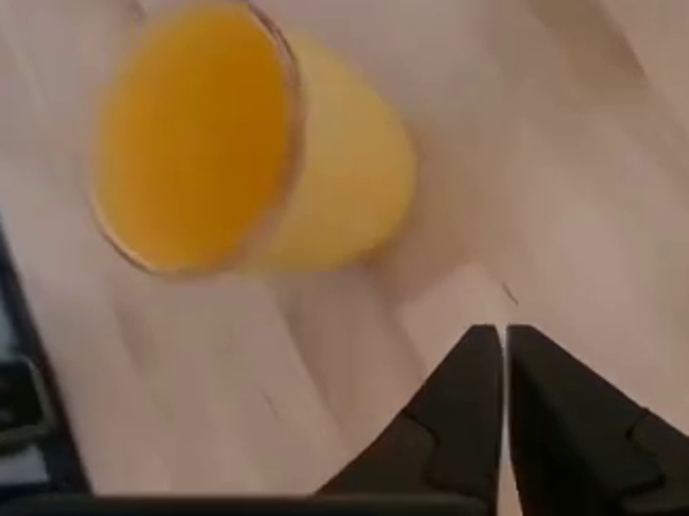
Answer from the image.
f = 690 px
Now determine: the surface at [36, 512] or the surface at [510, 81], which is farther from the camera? the surface at [510, 81]
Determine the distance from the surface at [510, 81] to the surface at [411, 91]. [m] 0.044 m
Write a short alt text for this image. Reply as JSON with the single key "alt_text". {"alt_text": "A yellow-orange cup on a pale wooden surface, with dark gripper fingers at the lower right"}
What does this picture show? A slightly blurry view of a yellow cup with an orange interior on a light wood surface, with black gripper fingers at the bottom and part of a dark object at the left edge.
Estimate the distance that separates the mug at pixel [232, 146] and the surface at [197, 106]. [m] 0.018 m
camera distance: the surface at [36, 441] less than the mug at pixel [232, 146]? no
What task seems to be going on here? The gripper may be moving to pick up the yellow cup or having just let go of it, though one frame doesn't settle which.
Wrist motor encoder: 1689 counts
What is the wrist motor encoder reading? The wrist motor encoder reads 1689 counts.
